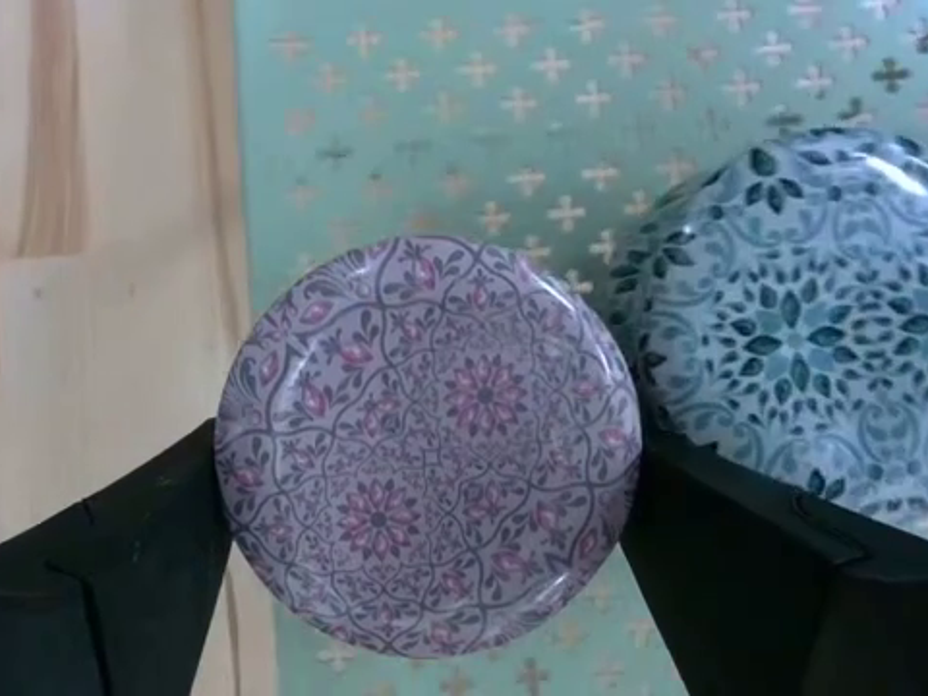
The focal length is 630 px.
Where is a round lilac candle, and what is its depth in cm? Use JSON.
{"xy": [432, 445], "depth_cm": 8.9}
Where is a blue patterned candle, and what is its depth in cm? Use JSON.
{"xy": [812, 318], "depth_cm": 8.8}
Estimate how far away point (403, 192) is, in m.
0.11
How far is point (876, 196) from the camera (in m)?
0.09
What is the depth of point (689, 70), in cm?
11.5
